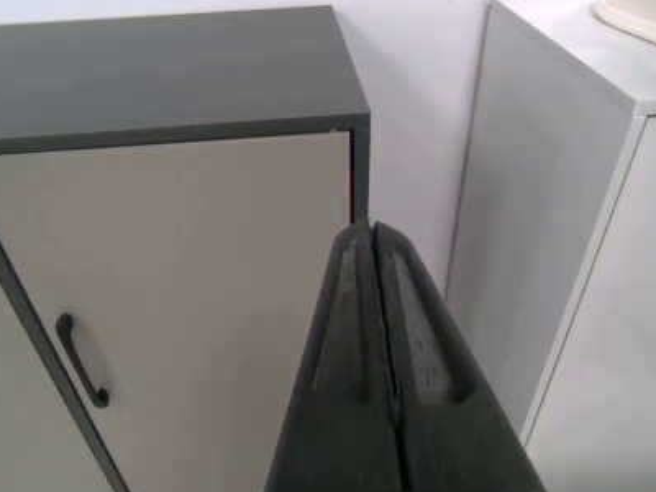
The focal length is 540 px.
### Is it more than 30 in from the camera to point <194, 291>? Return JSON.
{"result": false}

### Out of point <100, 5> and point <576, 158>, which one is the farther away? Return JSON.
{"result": "point <100, 5>"}

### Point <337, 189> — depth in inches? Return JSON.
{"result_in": 14.3}

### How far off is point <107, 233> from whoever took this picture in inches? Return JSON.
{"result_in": 14.5}

